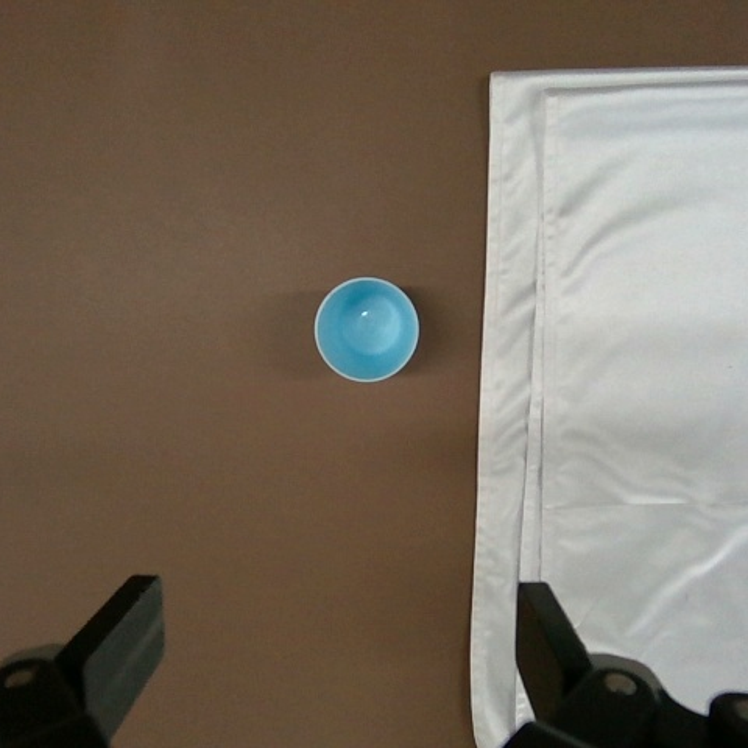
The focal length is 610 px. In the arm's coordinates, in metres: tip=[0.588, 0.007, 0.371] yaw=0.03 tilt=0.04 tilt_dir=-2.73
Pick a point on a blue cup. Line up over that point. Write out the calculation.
Blue cup: at (365, 320)
Where the gripper would land: (383, 407)
Offset right in the image ≈ -0.014 m
Offset up in the image ≈ 0.077 m
Image right, in the arm's axes = (cos(yaw), sin(yaw)) = (cos(0.03), sin(0.03)) = (1.000, 0.030)
Image up, in the arm's axes = (-sin(yaw), cos(yaw)) = (-0.030, 1.000)
Move = offset right × image right + offset up × image up = -0.014 × (1.000, 0.030) + 0.077 × (-0.030, 1.000) = (-0.016, 0.077) m
Target = tip + move = (0.588, 0.007) + (-0.016, 0.077) = (0.572, 0.084) m
Distance to move = √((-0.016)² + 0.077²) = 0.079 m
Lined up before the move (within 0.02 m)? 0.079 ≥ 0.02, so no
